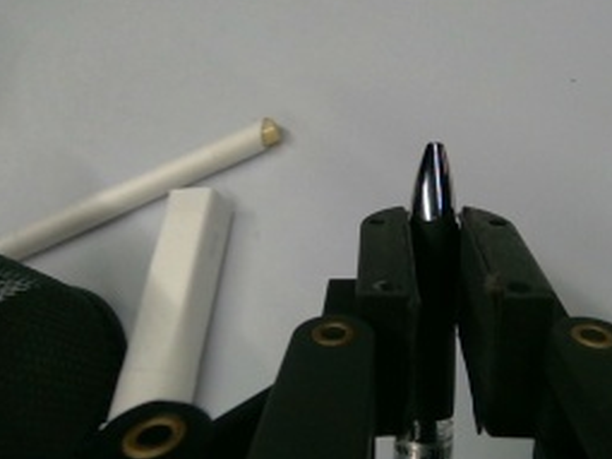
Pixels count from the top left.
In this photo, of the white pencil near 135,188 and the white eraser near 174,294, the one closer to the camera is the white eraser.
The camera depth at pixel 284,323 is 19.6 cm.
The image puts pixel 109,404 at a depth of 20.2 cm.
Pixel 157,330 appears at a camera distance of 18.6 cm.
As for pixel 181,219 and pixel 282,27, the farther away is pixel 282,27.
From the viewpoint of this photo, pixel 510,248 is 8.2 cm away.
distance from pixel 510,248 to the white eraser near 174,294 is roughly 13.5 cm
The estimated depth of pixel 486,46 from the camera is 22.0 cm.
